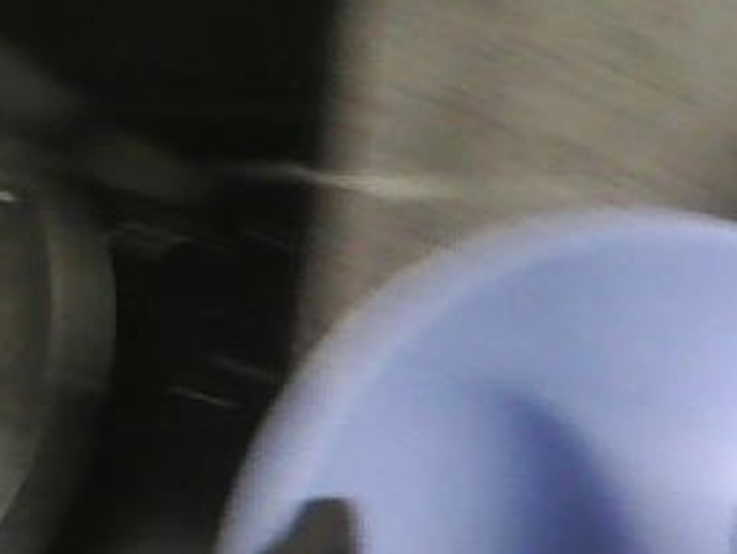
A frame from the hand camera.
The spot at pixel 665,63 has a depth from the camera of 0.328 metres.
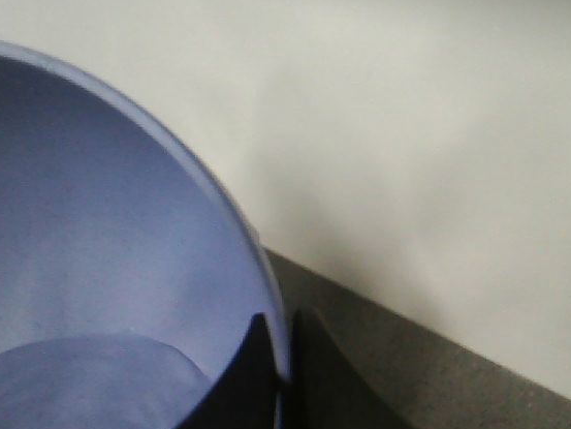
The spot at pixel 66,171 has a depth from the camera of 0.139 metres.
